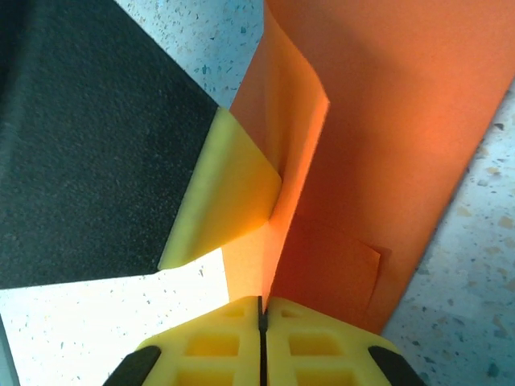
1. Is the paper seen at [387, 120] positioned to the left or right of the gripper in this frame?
Going by the photo, right.
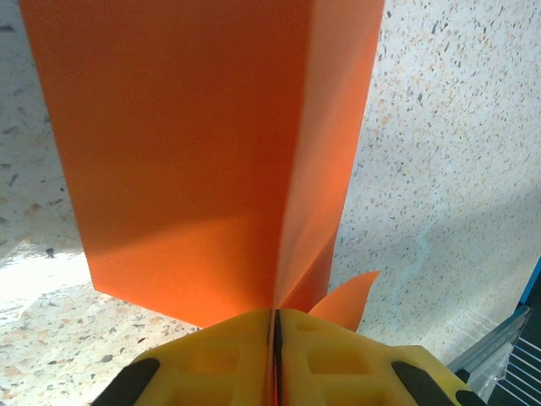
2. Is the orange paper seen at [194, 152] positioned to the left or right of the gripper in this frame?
Going by the photo, left.
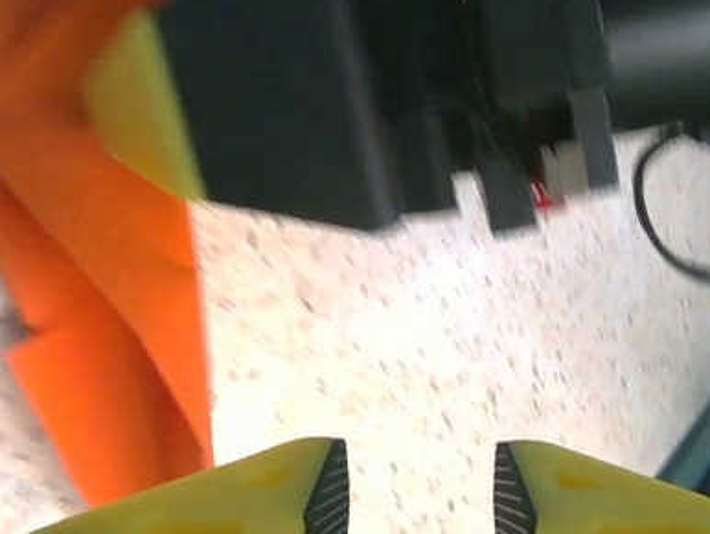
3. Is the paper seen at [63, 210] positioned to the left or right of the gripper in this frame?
Going by the photo, left.
